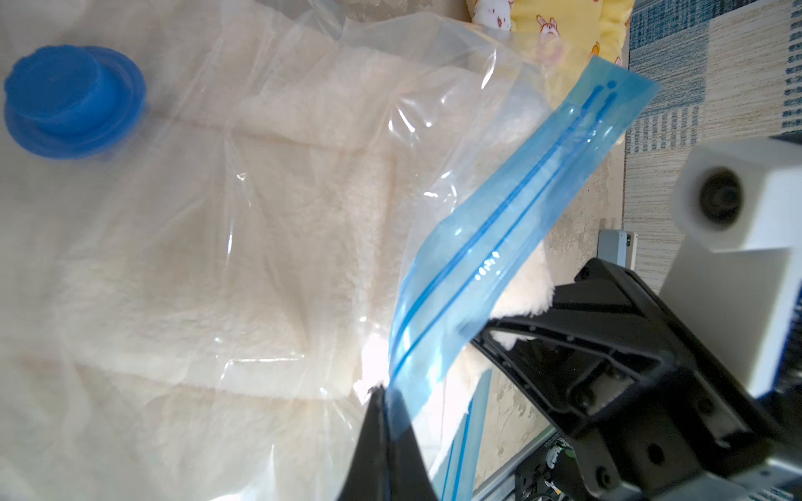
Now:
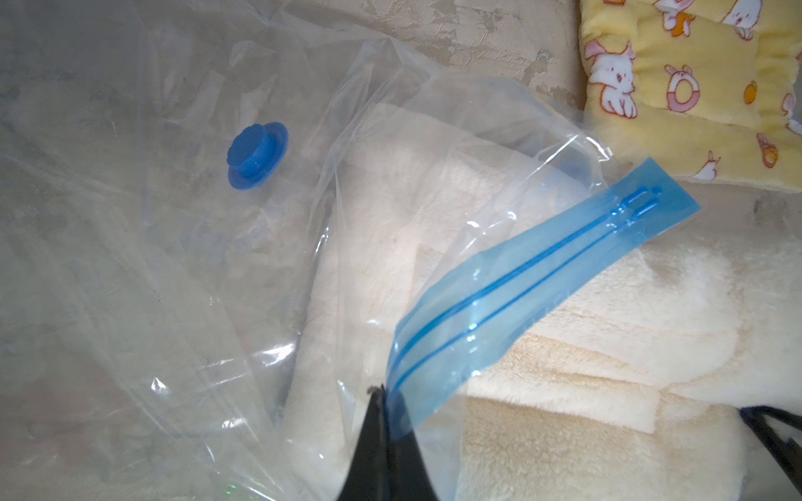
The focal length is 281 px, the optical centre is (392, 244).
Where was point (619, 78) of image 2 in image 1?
[499, 22]
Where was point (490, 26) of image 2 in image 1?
out of view
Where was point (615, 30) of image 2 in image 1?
out of view
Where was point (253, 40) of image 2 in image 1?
out of view
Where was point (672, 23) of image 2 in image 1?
out of view
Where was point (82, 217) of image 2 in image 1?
out of view
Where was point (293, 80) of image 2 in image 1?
out of view
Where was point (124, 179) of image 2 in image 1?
out of view
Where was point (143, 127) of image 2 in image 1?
out of view
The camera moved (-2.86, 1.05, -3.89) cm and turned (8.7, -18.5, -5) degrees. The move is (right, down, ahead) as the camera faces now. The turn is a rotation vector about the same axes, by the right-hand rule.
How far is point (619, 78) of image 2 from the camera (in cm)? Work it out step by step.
Same point in image 1: (499, 22)
Lens distortion: small, but non-square pixels can throw off triangulation
Depth by eye ≈ 29.2 cm
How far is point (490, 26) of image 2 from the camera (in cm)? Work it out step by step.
Same point in image 1: out of view, so can't triangulate
Depth by eye ≈ 29.6 cm
